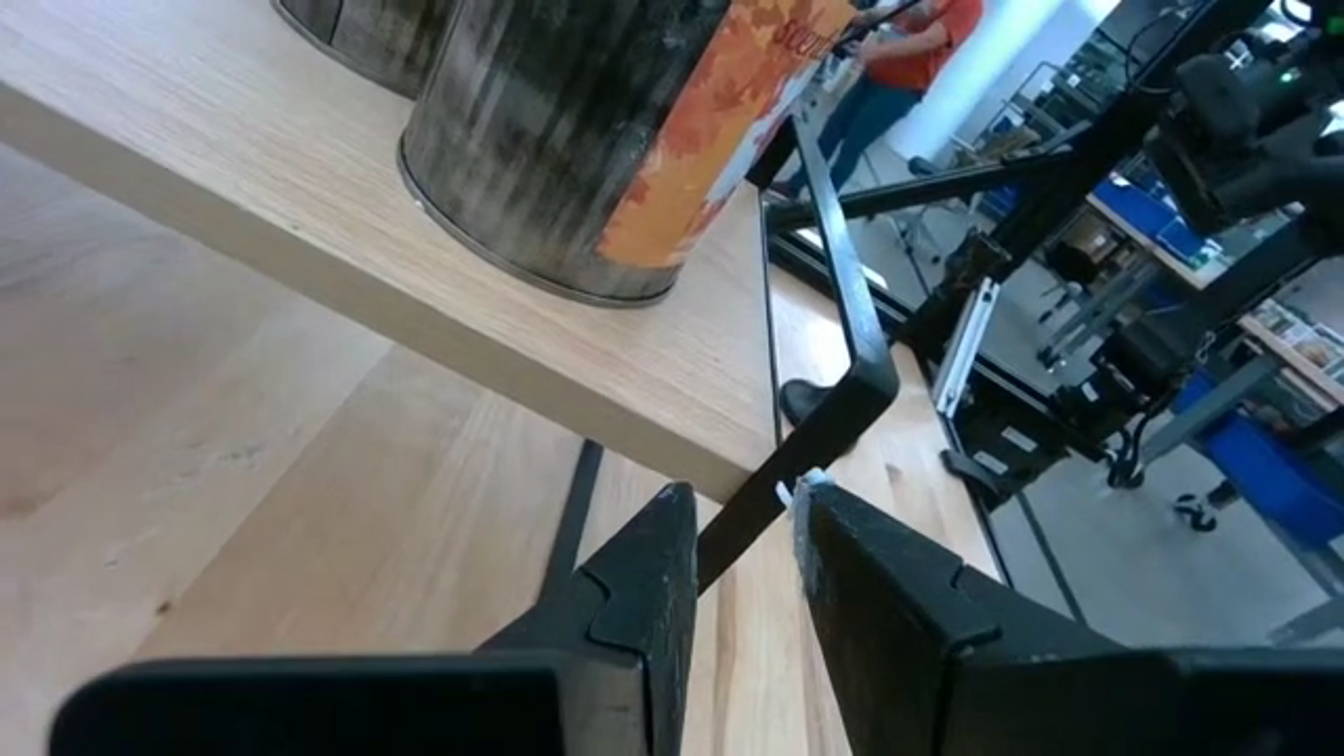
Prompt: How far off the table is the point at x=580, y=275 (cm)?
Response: It's 15 centimetres up.

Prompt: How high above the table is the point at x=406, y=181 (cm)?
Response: It's 15 centimetres up.

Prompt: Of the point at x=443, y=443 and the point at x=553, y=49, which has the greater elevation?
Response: It's the point at x=553, y=49.

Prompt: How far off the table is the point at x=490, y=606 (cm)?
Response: Its height is 0 centimetres.

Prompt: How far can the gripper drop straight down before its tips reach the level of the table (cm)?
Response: The tips are 16 centimetres up.

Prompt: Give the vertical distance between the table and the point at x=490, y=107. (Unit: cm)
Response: Its height is 17 centimetres.

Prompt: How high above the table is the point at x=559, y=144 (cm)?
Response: Its height is 18 centimetres.

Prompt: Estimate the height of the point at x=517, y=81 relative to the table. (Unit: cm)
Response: Its height is 18 centimetres.

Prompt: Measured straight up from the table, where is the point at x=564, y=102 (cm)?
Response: Its height is 18 centimetres.

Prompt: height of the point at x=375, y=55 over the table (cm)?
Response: Its height is 15 centimetres.

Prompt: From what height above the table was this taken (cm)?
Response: It's 22 centimetres up.

